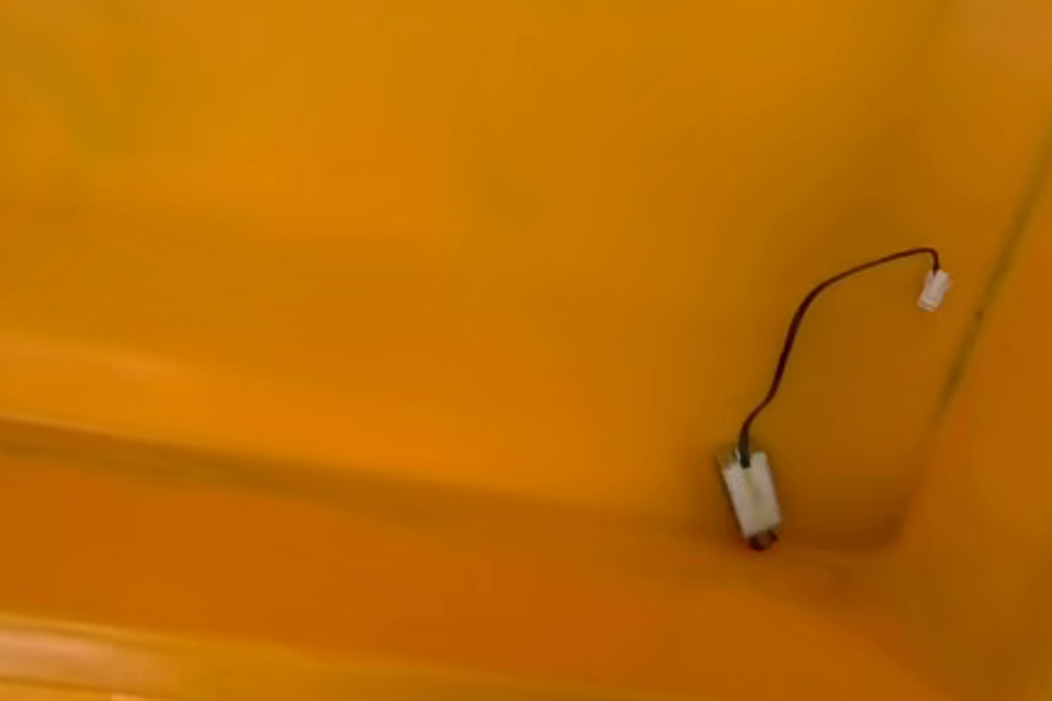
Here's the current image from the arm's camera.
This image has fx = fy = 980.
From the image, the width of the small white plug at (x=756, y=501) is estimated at 0.4 inches.
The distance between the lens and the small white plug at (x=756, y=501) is 9.2 inches.
